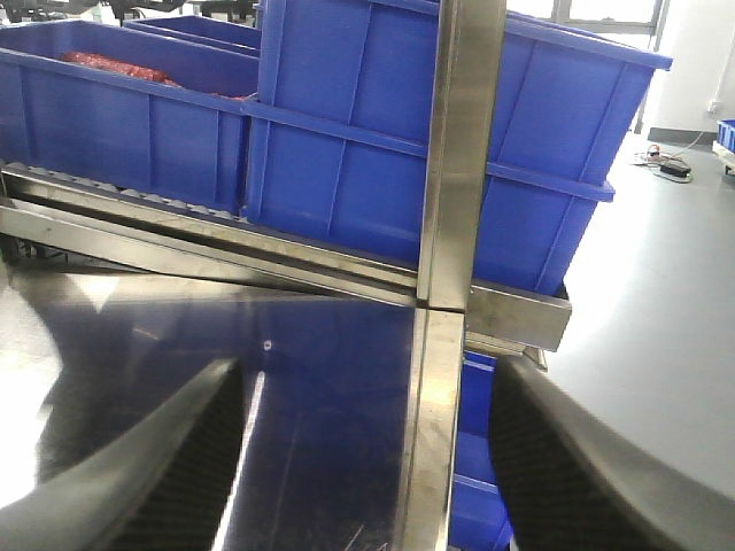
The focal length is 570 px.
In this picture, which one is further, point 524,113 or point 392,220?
point 392,220

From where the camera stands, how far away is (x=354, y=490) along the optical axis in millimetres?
439

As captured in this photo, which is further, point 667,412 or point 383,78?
point 667,412

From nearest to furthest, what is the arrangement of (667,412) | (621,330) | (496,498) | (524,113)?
(524,113) < (496,498) < (667,412) < (621,330)

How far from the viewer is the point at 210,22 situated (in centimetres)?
127.7

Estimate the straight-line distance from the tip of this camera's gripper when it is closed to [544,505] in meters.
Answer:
0.042

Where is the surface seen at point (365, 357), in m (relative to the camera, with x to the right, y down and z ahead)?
(-0.002, 0.106, 0.599)

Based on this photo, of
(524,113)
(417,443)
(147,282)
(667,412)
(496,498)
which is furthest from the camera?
(667,412)

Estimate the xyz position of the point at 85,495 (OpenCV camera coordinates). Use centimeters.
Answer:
(-3.4, 2.9, 6.9)

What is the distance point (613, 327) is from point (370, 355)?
1868mm

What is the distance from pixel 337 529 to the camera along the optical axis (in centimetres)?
40.6

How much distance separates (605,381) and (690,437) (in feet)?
0.966

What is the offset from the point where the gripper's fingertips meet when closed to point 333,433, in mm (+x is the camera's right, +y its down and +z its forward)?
(-30, 123, 374)

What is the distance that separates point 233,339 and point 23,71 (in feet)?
1.736

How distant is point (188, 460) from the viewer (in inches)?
3.36

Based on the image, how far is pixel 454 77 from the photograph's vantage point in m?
0.585

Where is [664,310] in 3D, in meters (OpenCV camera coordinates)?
(1.212, 0.219, 2.346)

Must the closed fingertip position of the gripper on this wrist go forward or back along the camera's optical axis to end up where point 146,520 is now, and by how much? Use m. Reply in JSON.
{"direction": "back", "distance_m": 0.052}

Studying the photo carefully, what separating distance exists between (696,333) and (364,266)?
1.938m

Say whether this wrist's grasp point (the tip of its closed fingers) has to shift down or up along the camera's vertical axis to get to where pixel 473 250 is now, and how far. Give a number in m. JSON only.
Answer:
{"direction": "up", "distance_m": 0.037}

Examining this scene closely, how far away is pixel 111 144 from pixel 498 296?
1.961ft

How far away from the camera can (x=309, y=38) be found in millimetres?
683

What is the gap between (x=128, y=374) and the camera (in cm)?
55.2

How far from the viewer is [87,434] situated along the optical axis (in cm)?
47.9

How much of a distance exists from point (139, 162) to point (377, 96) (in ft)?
1.263

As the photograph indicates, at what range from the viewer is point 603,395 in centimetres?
184.2

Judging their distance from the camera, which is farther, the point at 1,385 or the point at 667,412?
the point at 667,412
